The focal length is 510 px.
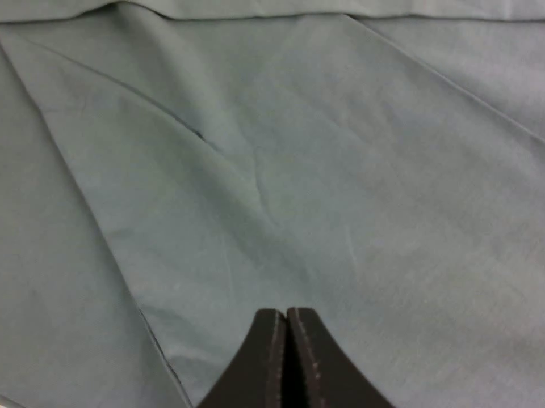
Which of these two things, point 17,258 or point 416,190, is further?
point 17,258

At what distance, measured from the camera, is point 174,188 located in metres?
0.279

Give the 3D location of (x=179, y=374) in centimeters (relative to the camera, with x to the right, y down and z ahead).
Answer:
(-4.5, 8.2, 24.7)

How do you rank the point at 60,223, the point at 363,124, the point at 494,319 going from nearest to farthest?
the point at 494,319 < the point at 363,124 < the point at 60,223

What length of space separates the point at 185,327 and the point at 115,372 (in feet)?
0.142

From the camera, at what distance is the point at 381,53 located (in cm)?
26.7

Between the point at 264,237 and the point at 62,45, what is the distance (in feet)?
0.624

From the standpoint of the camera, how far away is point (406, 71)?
261mm

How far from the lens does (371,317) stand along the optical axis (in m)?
0.233

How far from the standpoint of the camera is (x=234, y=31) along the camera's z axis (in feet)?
0.975

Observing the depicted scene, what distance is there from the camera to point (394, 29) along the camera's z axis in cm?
26.9

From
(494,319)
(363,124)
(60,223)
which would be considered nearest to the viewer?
(494,319)

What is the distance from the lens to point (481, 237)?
0.762 ft

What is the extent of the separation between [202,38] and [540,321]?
0.228m

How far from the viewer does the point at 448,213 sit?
23.8 cm

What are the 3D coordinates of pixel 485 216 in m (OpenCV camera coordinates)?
(0.096, 0.006, 0.234)

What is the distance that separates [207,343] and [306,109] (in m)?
0.129

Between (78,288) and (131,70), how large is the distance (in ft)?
0.431

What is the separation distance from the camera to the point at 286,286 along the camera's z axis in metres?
0.246

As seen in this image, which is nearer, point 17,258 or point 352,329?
point 352,329

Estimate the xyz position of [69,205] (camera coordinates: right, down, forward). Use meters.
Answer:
(-0.116, 0.001, 0.295)

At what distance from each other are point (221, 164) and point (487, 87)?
0.448 feet

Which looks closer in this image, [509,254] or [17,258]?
[509,254]
